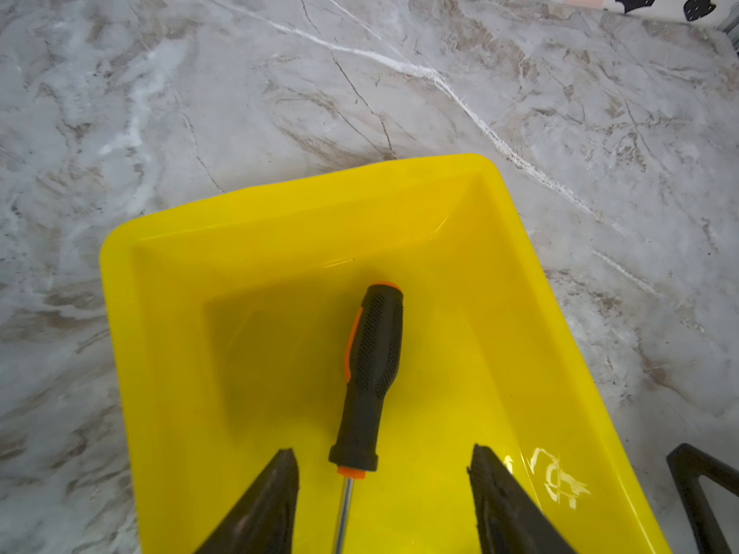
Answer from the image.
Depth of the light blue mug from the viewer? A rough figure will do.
Can't see any light blue mug.

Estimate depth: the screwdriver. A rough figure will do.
16cm.

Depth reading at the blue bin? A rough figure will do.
Blue bin not found.

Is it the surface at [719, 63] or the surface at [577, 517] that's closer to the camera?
The surface at [577, 517].

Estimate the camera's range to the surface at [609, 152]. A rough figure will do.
28cm.

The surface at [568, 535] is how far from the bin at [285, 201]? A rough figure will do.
22cm.

